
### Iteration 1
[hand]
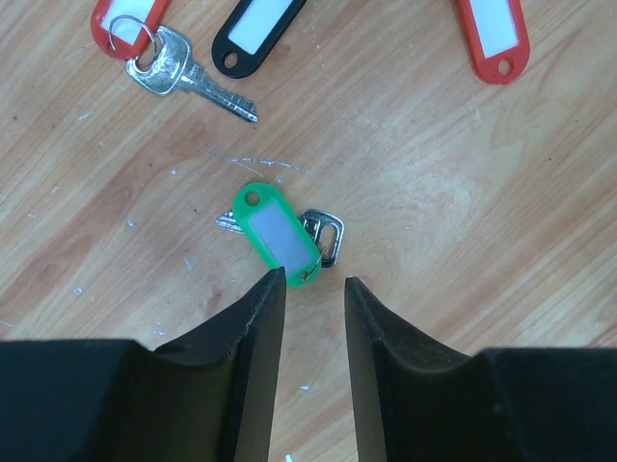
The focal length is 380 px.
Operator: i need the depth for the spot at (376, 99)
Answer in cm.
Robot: 15
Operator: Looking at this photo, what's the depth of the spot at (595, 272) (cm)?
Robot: 17

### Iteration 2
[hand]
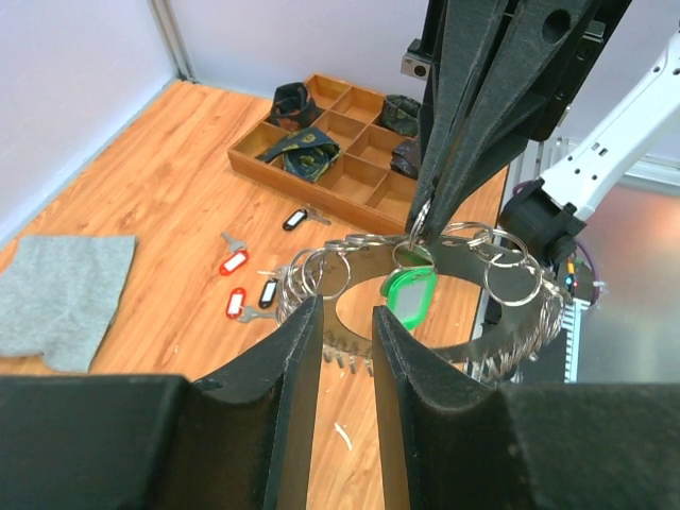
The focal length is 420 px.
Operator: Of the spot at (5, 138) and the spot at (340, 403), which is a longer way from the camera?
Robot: spot at (5, 138)
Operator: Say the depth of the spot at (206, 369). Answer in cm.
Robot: 52
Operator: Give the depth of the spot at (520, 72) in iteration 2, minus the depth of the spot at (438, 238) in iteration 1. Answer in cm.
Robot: -3
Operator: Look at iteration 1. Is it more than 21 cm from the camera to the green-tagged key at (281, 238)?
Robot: No.
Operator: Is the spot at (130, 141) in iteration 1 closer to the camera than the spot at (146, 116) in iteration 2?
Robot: Yes.
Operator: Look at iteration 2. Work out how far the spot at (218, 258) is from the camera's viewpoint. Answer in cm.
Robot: 62
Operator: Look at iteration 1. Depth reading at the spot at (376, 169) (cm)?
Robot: 16
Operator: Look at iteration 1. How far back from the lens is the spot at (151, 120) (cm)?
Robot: 15
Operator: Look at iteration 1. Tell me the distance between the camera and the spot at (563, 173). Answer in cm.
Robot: 16
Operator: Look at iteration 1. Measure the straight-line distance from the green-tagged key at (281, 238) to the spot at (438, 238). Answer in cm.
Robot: 7
